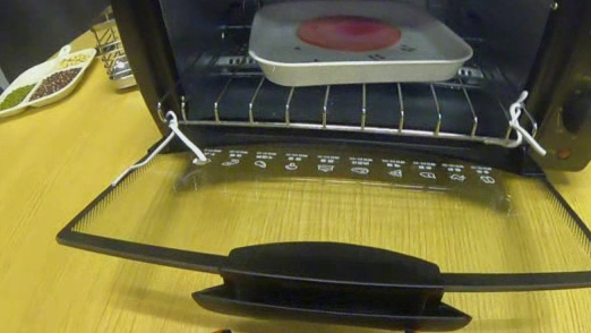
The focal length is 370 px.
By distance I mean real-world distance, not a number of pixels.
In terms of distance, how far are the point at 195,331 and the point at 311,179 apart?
13.5 centimetres

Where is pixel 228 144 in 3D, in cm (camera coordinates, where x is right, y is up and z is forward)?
(-5.1, 1.9, 27.3)

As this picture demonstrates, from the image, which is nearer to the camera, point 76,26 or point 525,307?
point 525,307

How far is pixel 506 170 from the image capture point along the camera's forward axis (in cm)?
23.8

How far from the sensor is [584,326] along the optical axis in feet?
0.47

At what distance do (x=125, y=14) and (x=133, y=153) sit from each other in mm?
149

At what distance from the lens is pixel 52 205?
26.1 cm

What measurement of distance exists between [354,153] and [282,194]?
0.06 metres

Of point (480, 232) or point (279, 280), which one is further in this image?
point (480, 232)

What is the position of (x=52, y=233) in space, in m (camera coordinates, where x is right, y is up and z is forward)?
(-0.196, -0.057, 0.239)

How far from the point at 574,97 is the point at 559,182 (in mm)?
88

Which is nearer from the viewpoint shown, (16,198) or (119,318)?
(119,318)

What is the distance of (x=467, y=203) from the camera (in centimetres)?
22.2

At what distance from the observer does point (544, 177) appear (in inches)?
9.03

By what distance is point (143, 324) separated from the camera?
18.1cm

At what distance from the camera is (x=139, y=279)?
0.672ft

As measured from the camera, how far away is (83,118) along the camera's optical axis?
35.5 cm
